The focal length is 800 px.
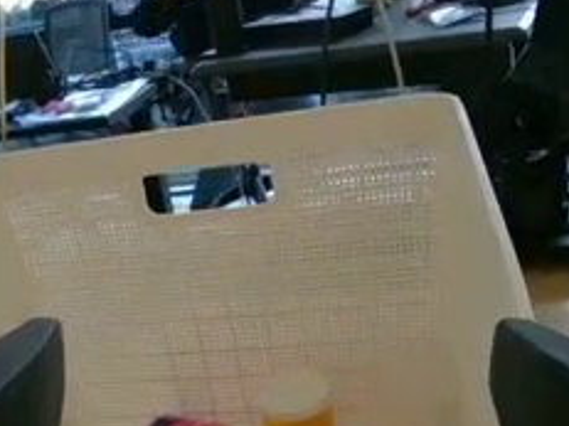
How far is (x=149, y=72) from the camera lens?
231.8 cm

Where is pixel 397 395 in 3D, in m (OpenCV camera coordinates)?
(0.068, 0.112, 0.501)

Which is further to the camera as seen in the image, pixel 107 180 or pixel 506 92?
pixel 506 92

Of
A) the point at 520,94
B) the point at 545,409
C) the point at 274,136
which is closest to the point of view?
the point at 545,409

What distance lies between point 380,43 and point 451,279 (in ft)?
2.125

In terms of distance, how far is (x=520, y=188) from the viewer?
71.9 cm

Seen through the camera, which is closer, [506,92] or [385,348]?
[385,348]

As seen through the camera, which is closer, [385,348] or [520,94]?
[385,348]

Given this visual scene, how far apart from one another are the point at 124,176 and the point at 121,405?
160mm

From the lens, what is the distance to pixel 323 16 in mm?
1156

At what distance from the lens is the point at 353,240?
0.475 meters

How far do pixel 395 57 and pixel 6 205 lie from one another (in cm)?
64.4

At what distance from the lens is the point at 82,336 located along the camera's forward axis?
1.701ft

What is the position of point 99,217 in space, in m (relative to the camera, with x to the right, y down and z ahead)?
(-0.117, 0.003, 0.492)

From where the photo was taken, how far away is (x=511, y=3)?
1.144 m

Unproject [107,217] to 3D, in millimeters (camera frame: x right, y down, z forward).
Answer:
(-112, 3, 491)

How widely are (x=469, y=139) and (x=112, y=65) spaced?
2370mm

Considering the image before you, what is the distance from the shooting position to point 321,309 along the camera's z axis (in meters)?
0.491

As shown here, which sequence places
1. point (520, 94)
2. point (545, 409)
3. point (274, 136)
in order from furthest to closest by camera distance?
point (520, 94) > point (274, 136) > point (545, 409)

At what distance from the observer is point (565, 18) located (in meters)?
0.650

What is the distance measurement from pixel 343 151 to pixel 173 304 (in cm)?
14.5

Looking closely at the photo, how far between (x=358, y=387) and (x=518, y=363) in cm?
41.4

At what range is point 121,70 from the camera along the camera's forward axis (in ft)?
8.054
